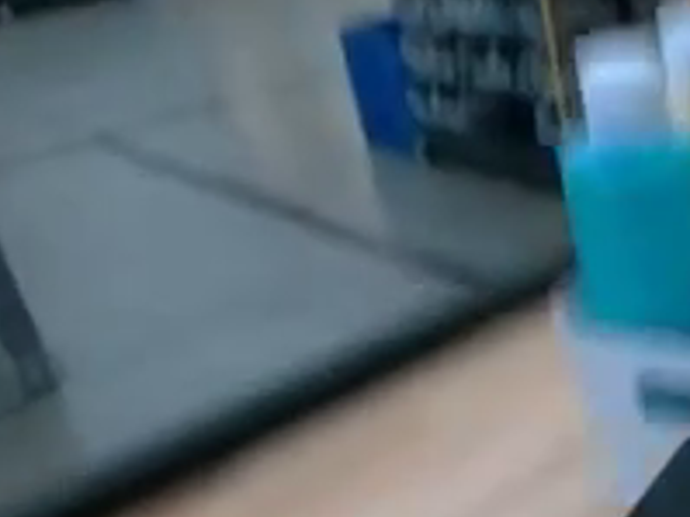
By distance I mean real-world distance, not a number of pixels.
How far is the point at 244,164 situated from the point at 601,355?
12.814ft

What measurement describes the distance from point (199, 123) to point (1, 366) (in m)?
2.196

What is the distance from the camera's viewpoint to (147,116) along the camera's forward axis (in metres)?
5.140

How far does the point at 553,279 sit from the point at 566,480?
0.597ft

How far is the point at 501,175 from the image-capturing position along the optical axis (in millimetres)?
3505

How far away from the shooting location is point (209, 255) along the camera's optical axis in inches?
134.90

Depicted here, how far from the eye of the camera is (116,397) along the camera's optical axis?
264.6 centimetres

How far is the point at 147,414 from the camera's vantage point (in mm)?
2537

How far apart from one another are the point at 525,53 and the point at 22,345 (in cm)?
148.8

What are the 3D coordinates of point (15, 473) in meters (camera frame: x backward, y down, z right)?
(-2.409, 0.422, -0.613)

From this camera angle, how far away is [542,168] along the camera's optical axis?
10.819 feet

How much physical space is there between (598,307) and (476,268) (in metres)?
2.542

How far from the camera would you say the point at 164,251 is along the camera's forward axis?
3535 mm

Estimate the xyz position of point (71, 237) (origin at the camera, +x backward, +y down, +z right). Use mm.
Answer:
(-3817, -58, -802)

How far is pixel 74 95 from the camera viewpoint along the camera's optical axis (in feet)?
18.496

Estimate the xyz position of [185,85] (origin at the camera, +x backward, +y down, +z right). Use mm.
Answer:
(-5552, -787, -678)

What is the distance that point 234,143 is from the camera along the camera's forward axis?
452.2cm

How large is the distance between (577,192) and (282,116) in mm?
4465
